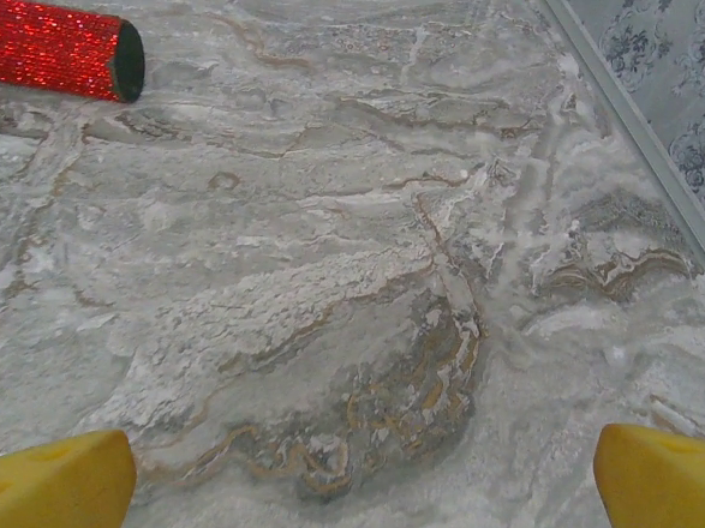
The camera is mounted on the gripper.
Prompt: Work out how far the red tube @ 53,46 is from the camera's viewpoint.
a. 15.2 cm
b. 7.6 cm
c. 21.7 cm
d. 10.7 cm
Response: c.

Prompt: What is the depth value of pixel 643,360?
a. 35.5 cm
b. 20.8 cm
Response: b.

Prompt: What distance is there between pixel 356,82 and the red tube @ 53,46?
a. 15.0 cm
b. 29.5 cm
Response: a.

Prompt: Guess how far pixel 575,469 is from the lens.
a. 18.3 cm
b. 37.9 cm
Response: a.

Prompt: I'd like to know the distance between pixel 601,155 and pixel 643,360.
a. 6.1 cm
b. 12.3 cm
Response: b.

